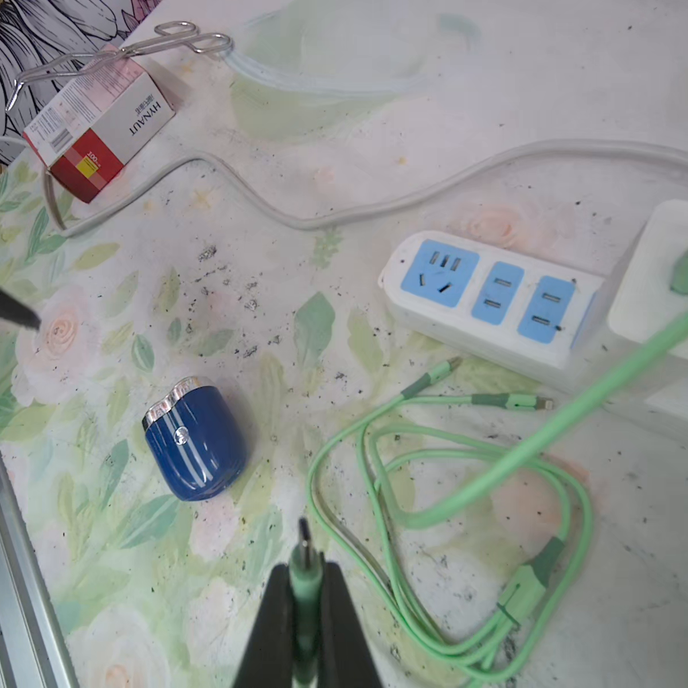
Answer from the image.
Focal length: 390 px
Would a 9 centimeters slot accommodate the shaver at pixel <197, 443> widthwise? Yes
closer to camera: the power strip at pixel <481, 298> or the white cube charger at pixel <648, 293>? The white cube charger
Report the point-to-point distance between the shaver at pixel <197, 443> and the white cube charger at pixel <648, 293>. 22.2 centimeters
camera to the shaver at pixel <197, 443> distance pls 23.5 centimeters
